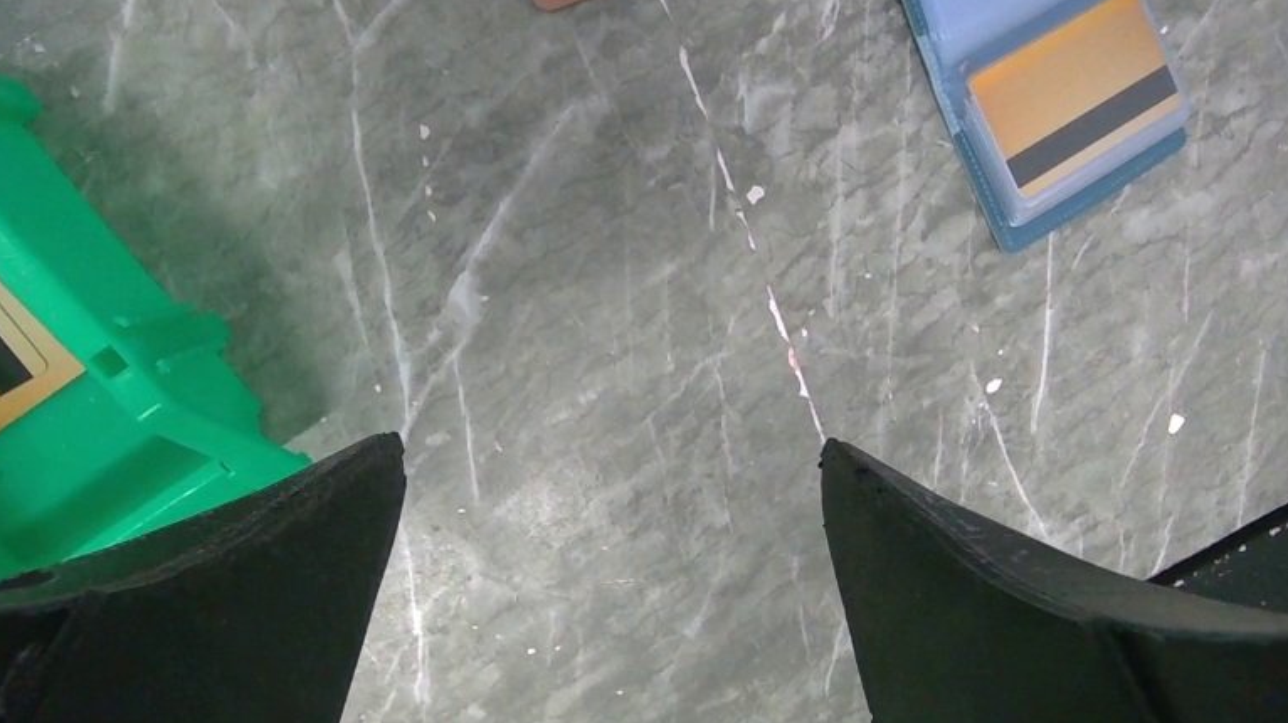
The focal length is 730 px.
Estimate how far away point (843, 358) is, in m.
0.309
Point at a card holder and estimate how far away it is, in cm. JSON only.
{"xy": [1063, 106], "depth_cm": 29.4}
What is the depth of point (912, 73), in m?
0.295
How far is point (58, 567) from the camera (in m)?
0.082
